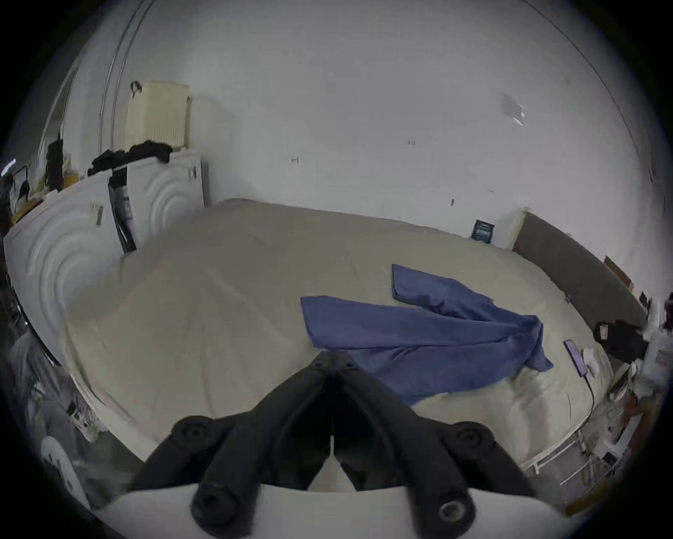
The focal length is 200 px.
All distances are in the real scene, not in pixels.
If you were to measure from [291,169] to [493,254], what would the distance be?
1.25 metres

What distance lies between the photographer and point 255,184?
110.1 centimetres

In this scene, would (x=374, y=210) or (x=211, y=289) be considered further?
(x=374, y=210)

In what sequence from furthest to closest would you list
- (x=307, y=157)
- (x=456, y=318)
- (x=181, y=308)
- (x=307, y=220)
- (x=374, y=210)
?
(x=374, y=210) → (x=307, y=157) → (x=307, y=220) → (x=456, y=318) → (x=181, y=308)

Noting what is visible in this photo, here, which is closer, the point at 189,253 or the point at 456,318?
the point at 456,318

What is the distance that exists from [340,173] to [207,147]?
36.41 inches

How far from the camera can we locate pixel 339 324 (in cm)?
37.9

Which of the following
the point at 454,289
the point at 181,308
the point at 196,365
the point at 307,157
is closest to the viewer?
the point at 196,365

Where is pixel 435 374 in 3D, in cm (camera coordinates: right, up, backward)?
(17.4, -18.5, -29.3)

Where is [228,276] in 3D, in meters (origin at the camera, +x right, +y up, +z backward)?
(-0.279, -0.015, -0.461)

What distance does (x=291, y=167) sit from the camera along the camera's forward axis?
1036mm

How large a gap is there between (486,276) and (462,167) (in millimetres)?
709

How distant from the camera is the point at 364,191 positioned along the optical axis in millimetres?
1078

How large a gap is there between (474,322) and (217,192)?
151.3 cm

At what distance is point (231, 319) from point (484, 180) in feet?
4.72

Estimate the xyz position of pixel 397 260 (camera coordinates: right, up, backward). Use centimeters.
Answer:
(20.5, 3.2, -65.0)

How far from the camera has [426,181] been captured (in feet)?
3.30

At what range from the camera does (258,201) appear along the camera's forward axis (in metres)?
1.08

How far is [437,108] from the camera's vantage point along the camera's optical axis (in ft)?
2.54

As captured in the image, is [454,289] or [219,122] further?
[219,122]

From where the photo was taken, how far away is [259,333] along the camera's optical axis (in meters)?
0.34

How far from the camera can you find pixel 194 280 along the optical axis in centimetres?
42.6

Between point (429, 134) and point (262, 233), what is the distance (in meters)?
1.02
